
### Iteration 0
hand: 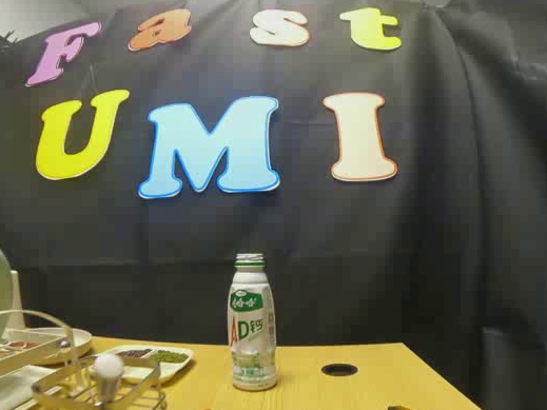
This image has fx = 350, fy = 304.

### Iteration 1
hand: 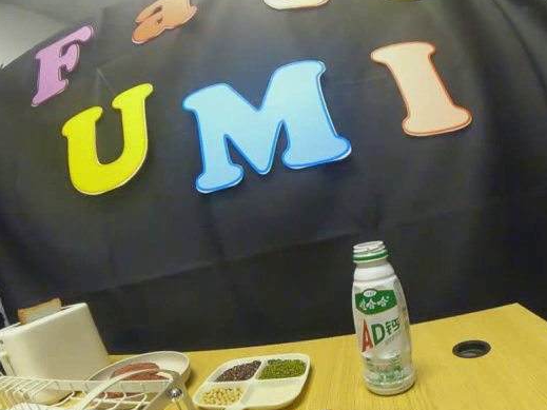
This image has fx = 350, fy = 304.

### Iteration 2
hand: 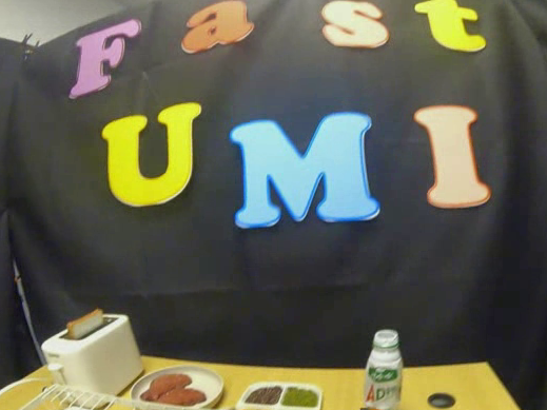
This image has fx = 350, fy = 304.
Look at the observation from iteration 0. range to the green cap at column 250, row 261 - 0.419 m
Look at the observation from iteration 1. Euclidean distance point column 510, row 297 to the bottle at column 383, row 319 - 0.483 m
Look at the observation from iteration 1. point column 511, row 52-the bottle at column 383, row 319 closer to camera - The bottle at column 383, row 319
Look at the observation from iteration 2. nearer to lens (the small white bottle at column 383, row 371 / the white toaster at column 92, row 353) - The small white bottle
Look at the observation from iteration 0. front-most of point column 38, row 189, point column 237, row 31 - Point column 38, row 189
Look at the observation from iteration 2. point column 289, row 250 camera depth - 0.804 m
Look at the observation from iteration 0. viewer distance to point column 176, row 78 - 0.896 m
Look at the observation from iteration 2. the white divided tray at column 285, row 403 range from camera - 0.523 m
